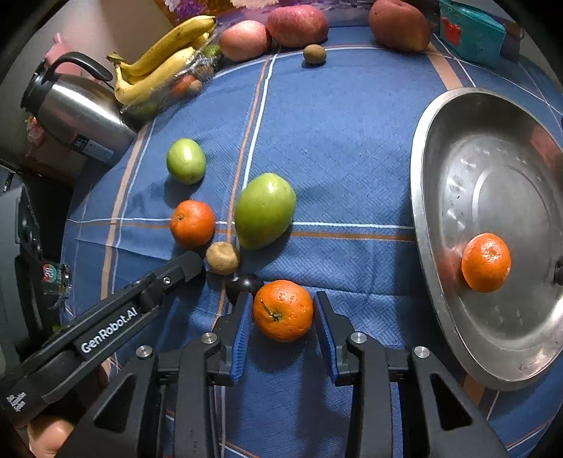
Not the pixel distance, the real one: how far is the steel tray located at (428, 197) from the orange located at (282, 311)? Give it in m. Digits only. 0.105
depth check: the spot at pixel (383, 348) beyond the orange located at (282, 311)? no
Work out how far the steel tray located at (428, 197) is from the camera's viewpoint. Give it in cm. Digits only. 10.2
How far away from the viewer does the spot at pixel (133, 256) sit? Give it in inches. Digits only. 8.5
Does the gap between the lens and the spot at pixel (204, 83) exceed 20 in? no
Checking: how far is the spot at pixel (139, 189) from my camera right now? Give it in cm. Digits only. 23.5
